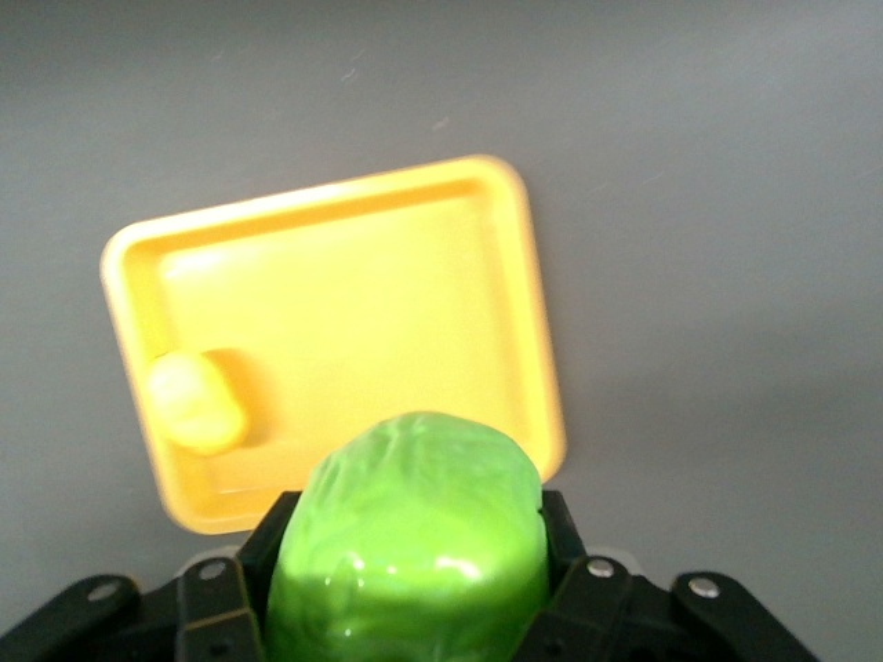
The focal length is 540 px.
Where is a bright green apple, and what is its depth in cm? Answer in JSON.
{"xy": [409, 545], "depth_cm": 11.0}
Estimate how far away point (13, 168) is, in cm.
43.0
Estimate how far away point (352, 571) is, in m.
0.108
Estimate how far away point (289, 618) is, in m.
0.109
